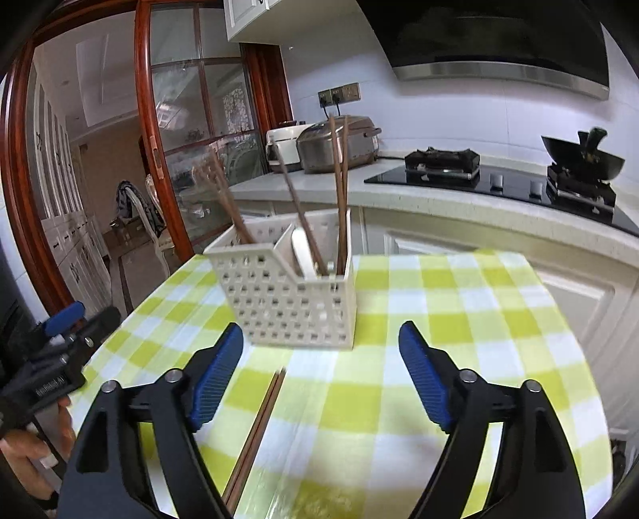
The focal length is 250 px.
Question: The black hob at column 479, row 180 or the green-and-white checked tablecloth at column 459, row 319, farther from camera? Answer in a sentence.
Answer: From the camera's viewpoint, the farther of the black hob at column 479, row 180 and the green-and-white checked tablecloth at column 459, row 319 is the black hob.

Question: The spot at pixel column 408, row 167 or the cream perforated utensil caddy at column 288, row 304, farther from camera? Answer in a sentence.
Answer: From the camera's viewpoint, the farther of the spot at pixel column 408, row 167 and the cream perforated utensil caddy at column 288, row 304 is the spot at pixel column 408, row 167.

Question: The spot at pixel column 203, row 336 or the spot at pixel column 345, row 163, farther from camera? Answer in a sentence.
Answer: From the camera's viewpoint, the farther of the spot at pixel column 203, row 336 and the spot at pixel column 345, row 163 is the spot at pixel column 203, row 336.

Question: The white spoon at column 302, row 252 or the spot at pixel column 441, row 185, farther from camera? Answer in a sentence.
Answer: From the camera's viewpoint, the farther of the white spoon at column 302, row 252 and the spot at pixel column 441, row 185 is the spot at pixel column 441, row 185.

Question: The spot at pixel column 134, row 240 or the spot at pixel column 289, row 382, farther from camera? Answer in a sentence.
Answer: From the camera's viewpoint, the farther of the spot at pixel column 134, row 240 and the spot at pixel column 289, row 382 is the spot at pixel column 134, row 240.

